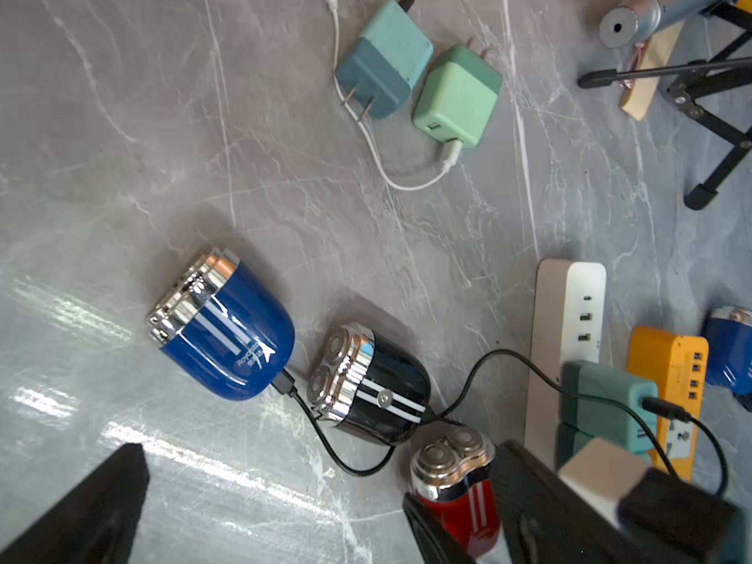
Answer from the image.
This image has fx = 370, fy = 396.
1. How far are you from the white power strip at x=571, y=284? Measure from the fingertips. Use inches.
About 9.8 in.
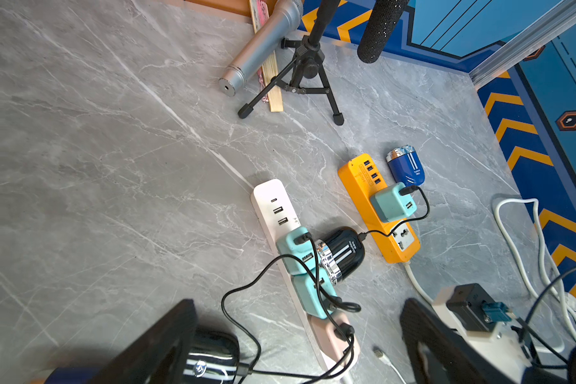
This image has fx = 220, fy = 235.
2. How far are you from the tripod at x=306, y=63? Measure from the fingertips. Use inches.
About 10.7 in.
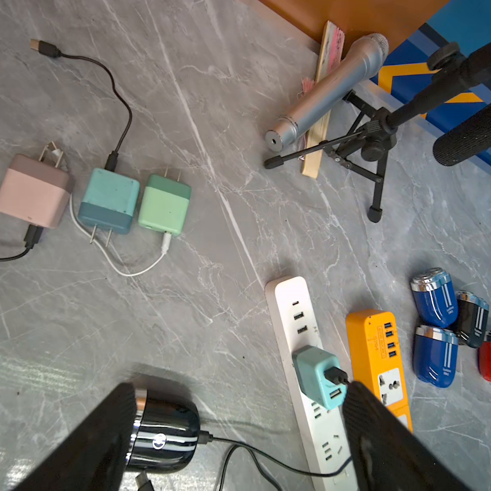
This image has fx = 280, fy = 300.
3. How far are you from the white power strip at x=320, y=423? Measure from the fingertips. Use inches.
About 9.6 in.
